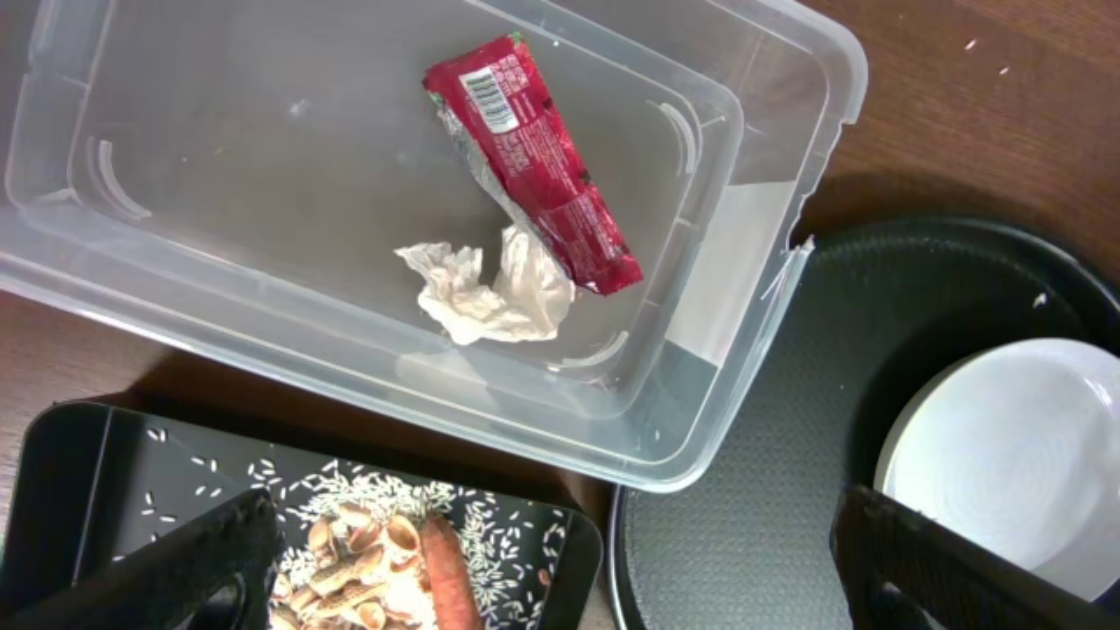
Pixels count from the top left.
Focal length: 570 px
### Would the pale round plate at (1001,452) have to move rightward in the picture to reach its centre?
No

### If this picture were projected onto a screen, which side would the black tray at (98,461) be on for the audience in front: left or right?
Left

